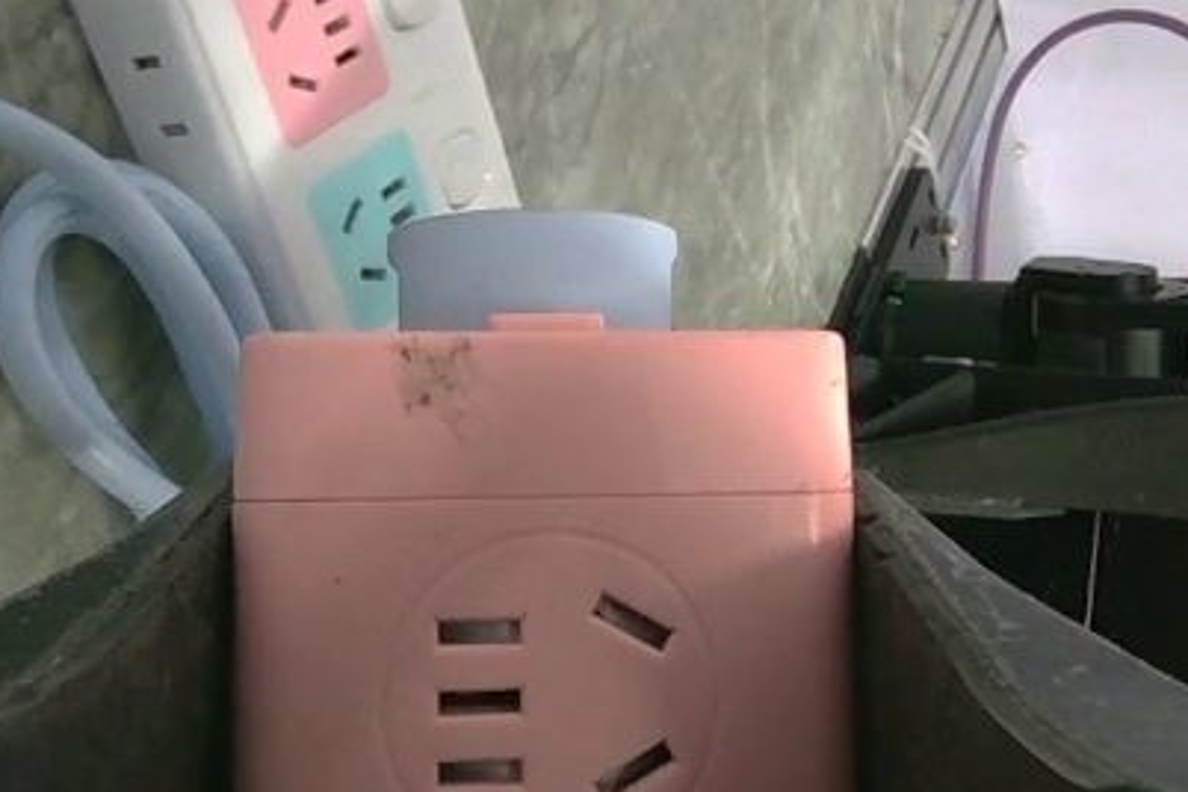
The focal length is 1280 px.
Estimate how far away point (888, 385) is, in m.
0.250
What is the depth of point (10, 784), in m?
0.076
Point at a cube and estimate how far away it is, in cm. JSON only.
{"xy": [542, 710], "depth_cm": 11.5}
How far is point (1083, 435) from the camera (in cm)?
20.4
